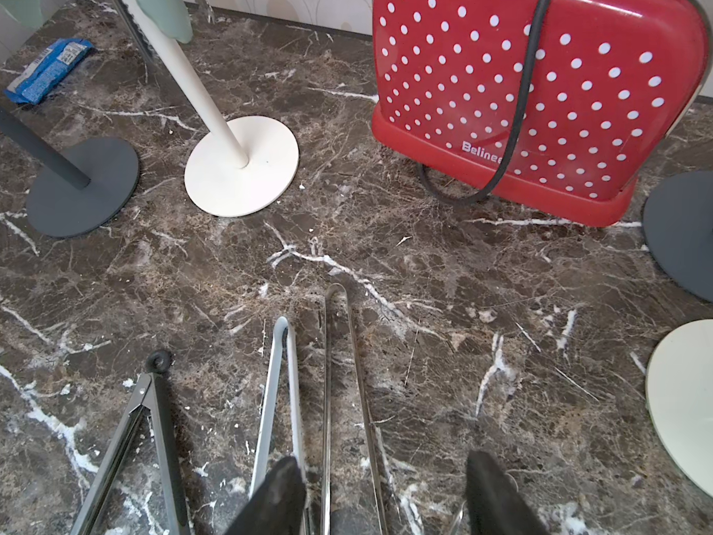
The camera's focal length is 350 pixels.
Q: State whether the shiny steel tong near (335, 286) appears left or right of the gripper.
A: I'm going with left.
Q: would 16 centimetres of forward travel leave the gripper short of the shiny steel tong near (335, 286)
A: Yes
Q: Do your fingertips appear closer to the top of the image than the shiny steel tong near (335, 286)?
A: No.
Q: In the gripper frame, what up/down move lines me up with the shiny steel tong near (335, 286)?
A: It's 7.7 centimetres down.
